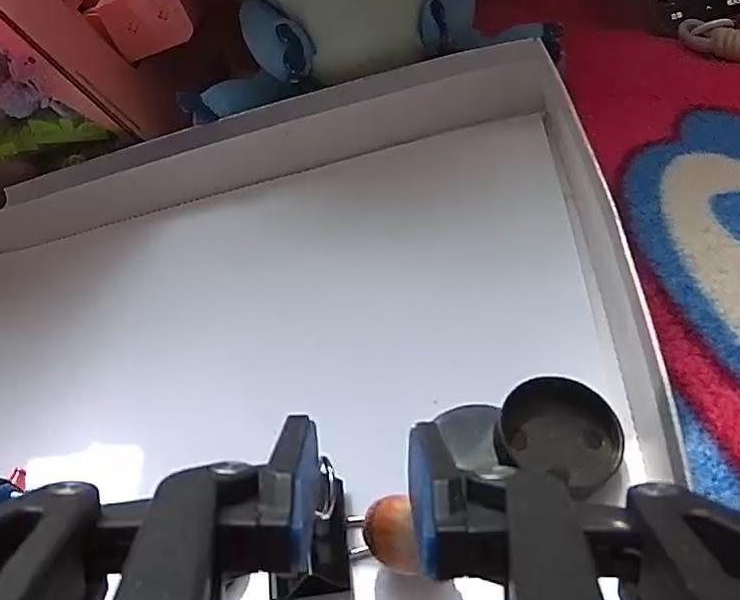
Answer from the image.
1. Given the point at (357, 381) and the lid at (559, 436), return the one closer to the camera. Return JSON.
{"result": "lid at (559, 436)"}
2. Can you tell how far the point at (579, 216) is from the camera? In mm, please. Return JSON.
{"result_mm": 240}
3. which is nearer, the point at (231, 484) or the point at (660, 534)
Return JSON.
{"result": "point at (660, 534)"}
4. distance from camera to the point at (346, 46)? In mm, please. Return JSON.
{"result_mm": 279}
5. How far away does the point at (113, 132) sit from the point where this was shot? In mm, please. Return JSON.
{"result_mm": 308}
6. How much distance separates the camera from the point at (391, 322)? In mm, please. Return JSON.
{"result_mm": 235}
